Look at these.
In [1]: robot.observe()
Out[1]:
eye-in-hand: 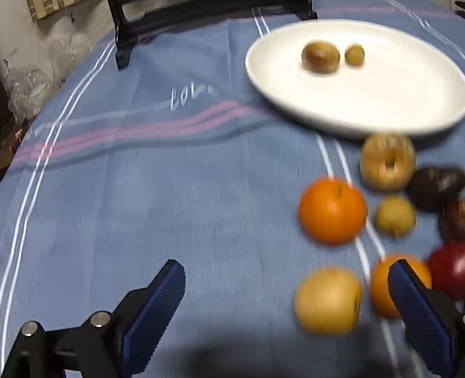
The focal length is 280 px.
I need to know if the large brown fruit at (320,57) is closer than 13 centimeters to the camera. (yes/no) no
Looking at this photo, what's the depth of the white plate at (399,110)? 24.1 centimeters
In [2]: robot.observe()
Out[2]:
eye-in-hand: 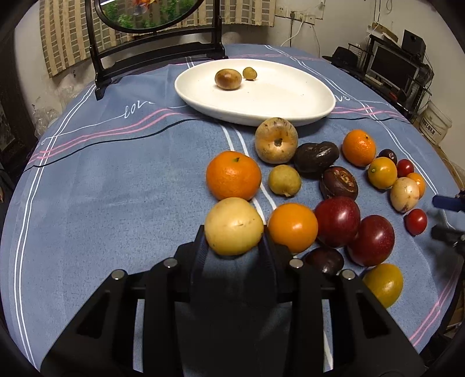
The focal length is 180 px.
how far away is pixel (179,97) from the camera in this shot 25.7 centimeters
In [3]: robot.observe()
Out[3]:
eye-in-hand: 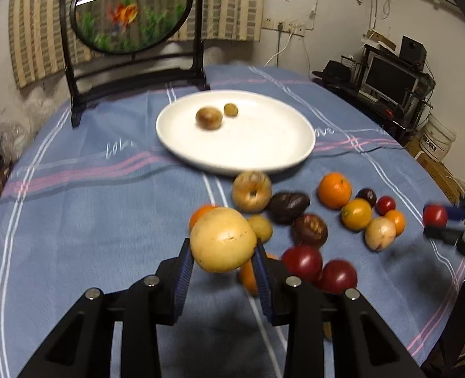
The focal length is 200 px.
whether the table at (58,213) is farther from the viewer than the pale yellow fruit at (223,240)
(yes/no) yes
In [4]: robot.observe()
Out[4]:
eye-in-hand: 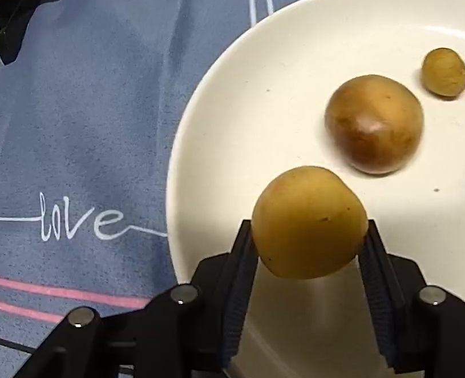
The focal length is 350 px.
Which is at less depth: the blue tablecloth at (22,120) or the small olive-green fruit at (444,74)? the small olive-green fruit
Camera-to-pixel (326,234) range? 9.8 centimeters
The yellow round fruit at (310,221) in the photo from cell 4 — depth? 9.8 centimeters
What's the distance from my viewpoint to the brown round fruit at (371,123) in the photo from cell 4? 13.2 centimeters
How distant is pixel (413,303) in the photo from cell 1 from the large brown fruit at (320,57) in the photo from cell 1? 27.8 centimeters
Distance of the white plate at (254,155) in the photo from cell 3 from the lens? 29.1 centimeters
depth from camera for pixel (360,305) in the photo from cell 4 12.9 centimeters
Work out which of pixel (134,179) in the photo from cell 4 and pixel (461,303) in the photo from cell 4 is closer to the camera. pixel (461,303) in the photo from cell 4
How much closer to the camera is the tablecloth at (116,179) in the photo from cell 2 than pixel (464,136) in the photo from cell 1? 4.8 centimeters
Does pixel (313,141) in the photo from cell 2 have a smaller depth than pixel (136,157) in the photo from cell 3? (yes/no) yes
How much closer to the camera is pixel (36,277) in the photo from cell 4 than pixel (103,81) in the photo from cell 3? 67.9 centimeters
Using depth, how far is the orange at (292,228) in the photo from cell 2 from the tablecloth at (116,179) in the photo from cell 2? 17.0 centimeters
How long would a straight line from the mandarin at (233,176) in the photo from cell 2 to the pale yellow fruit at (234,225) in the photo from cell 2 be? 4.2 centimeters
